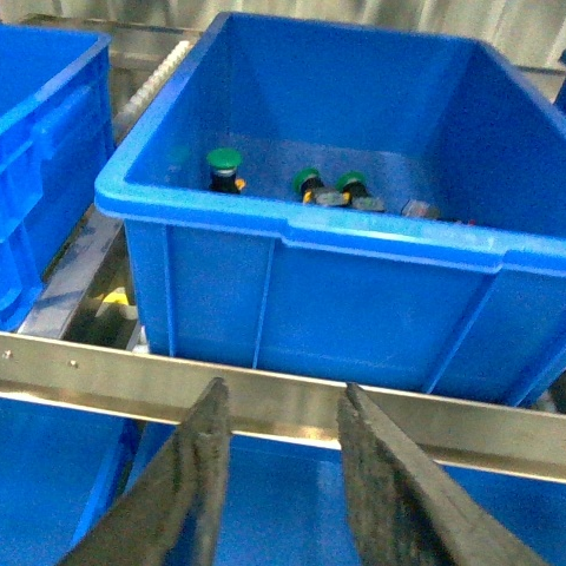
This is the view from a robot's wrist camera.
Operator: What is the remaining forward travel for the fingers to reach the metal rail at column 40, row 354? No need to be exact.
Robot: ~21 cm.
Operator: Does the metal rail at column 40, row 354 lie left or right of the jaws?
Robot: Left.
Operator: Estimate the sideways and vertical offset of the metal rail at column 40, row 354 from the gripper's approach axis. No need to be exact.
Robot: Left: 16 cm, down: 15 cm.
